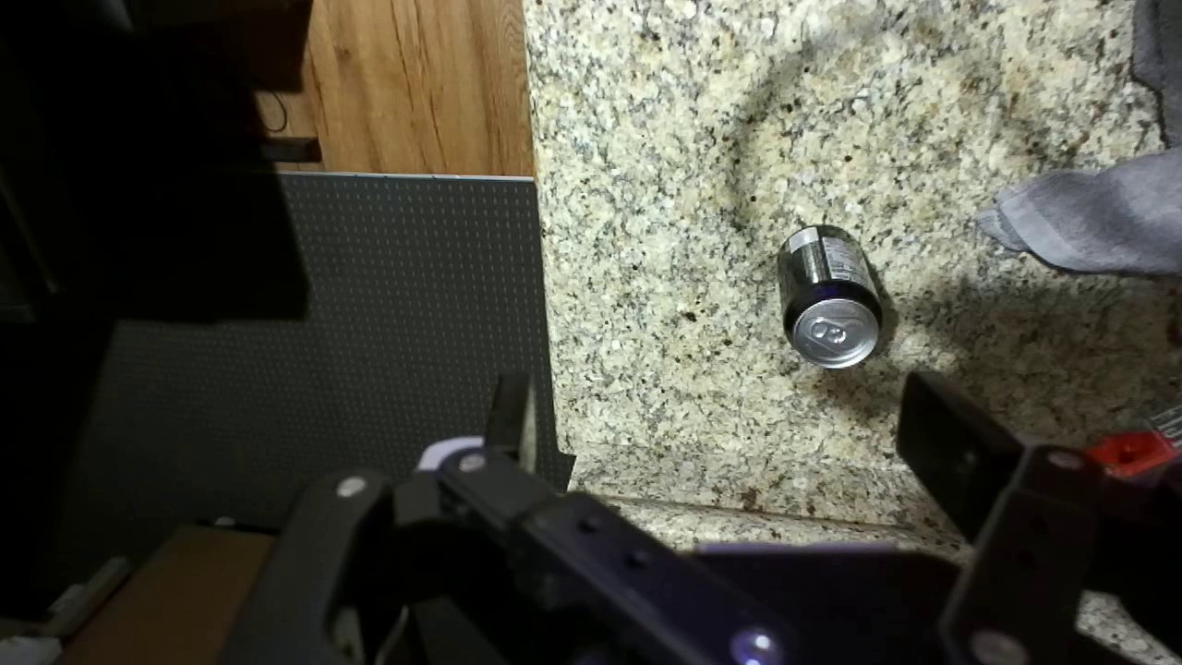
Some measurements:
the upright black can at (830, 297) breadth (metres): 0.067
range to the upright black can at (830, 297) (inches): 17.5
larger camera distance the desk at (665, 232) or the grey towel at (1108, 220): desk
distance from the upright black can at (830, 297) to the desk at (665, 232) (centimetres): 16.6
